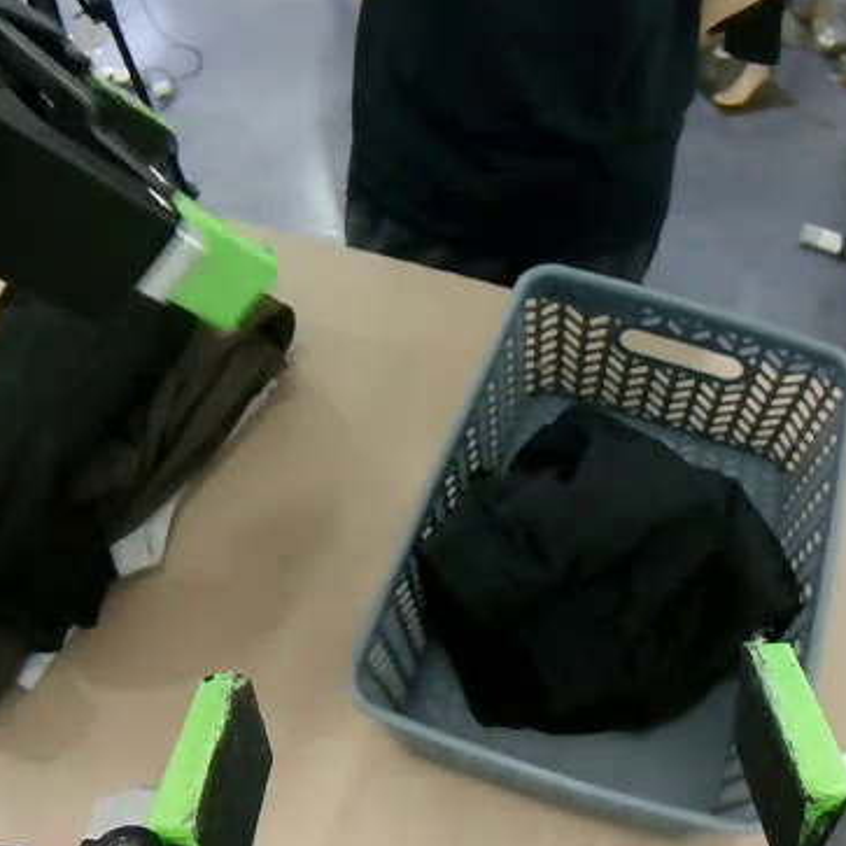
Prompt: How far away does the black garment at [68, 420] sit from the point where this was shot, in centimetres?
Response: 46.9

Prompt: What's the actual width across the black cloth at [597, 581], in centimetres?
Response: 19.7

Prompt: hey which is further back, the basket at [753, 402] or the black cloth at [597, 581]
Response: basket

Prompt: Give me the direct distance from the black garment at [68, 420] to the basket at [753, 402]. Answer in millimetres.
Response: 449

